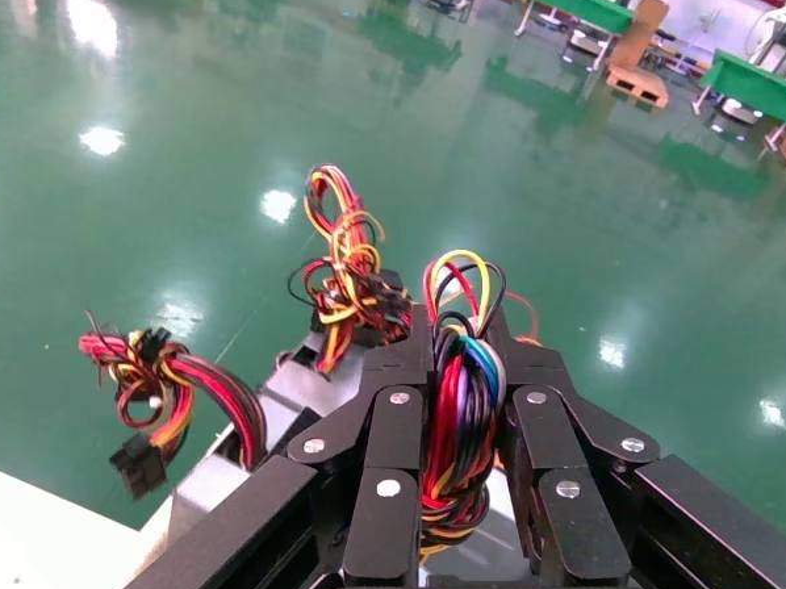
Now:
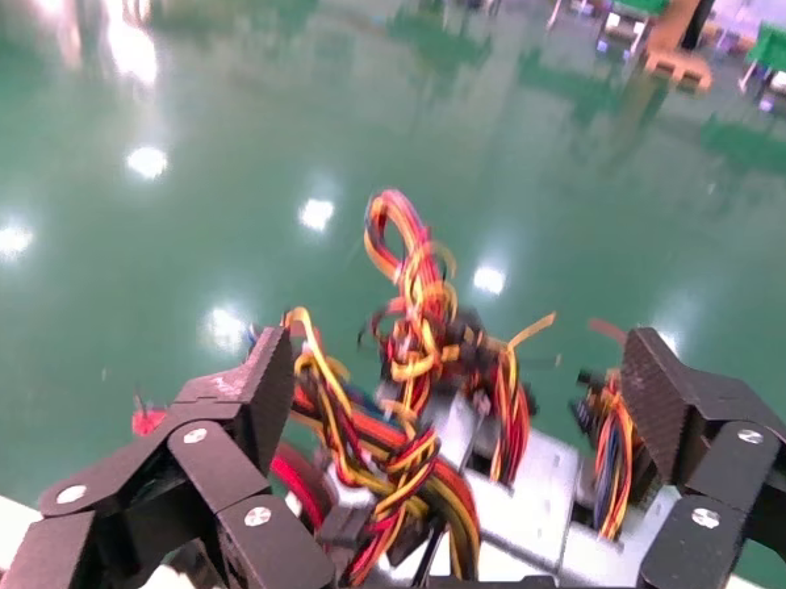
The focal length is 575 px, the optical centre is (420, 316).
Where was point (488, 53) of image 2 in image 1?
[456, 56]
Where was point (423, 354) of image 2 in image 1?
[347, 305]
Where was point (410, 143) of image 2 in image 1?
[374, 139]
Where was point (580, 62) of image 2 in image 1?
[545, 73]
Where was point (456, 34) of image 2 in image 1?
[426, 36]
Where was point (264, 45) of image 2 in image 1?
[232, 30]
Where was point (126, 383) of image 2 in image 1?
[69, 358]
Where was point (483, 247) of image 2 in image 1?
[441, 245]
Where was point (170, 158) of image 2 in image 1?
[127, 135]
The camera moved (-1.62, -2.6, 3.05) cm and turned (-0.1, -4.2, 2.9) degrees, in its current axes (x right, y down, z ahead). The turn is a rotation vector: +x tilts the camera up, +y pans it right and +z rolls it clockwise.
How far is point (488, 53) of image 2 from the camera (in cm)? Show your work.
In image 1: (456, 56)
Lens distortion: small
Corrected for the turn = (456, 56) rotated by (0.1, 4.2, -2.9) degrees = (485, 51)
Parallax in x = 485 - 488 = -3 px, too small to triangulate
Estimated depth ~ 406.1 cm
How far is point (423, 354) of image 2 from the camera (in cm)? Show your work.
In image 1: (347, 305)
Lens distortion: small
Corrected for the turn = (347, 305) rotated by (0.1, 4.2, -2.9) degrees = (389, 307)
Parallax in y = 307 - 354 = -47 px
Pixels from centre = 307 - 316 = -9 px
Depth = (focal length * move down - pixels from centre * move ahead) / parallax = (575 * (-2.6) - (-9) * 3.05) / (-47) = (-1495 - (-27.45)) / (-47) = -1467.55 / (-47) = 31.2 cm
